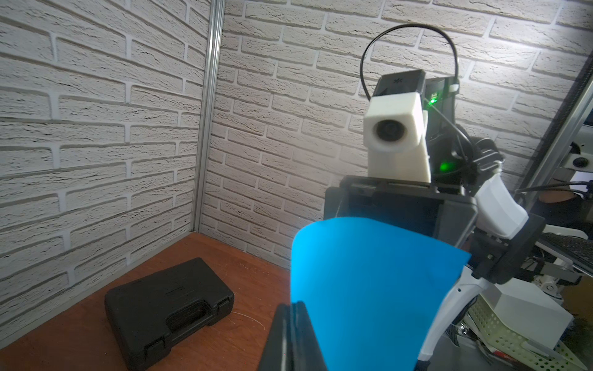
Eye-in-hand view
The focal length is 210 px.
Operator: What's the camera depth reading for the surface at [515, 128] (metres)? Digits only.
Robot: 0.562
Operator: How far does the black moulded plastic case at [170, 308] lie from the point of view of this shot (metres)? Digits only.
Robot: 0.471
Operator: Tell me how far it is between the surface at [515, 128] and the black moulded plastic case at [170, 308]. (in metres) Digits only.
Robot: 0.971
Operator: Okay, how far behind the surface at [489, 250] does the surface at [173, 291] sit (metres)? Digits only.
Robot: 0.150
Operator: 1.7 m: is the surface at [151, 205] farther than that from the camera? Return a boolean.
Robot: False
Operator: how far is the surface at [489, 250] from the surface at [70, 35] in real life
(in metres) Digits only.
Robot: 0.846
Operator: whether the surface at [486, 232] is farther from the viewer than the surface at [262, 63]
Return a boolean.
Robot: False
